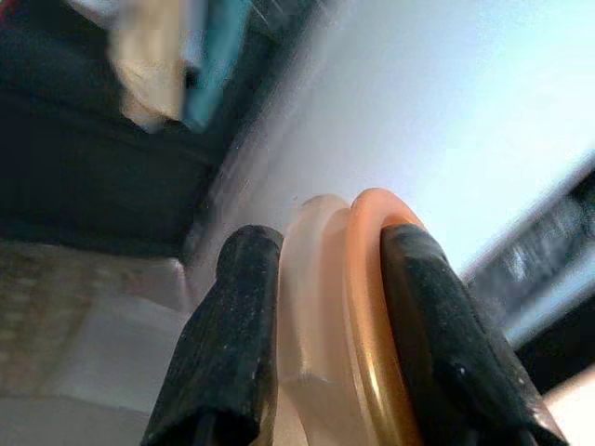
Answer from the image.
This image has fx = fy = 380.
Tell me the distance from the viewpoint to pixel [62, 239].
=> 90.9 cm.
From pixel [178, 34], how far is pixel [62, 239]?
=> 63.3 cm.
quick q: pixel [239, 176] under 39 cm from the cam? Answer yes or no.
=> No.
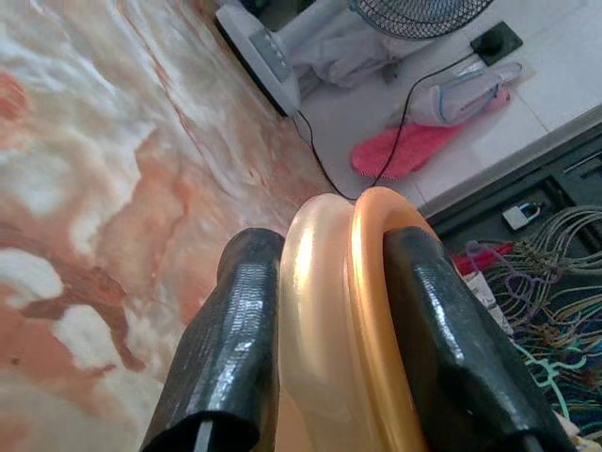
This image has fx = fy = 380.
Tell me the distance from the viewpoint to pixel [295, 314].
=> 7.0 cm.
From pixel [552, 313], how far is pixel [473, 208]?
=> 28.3 cm.
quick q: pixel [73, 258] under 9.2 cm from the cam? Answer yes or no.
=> No.
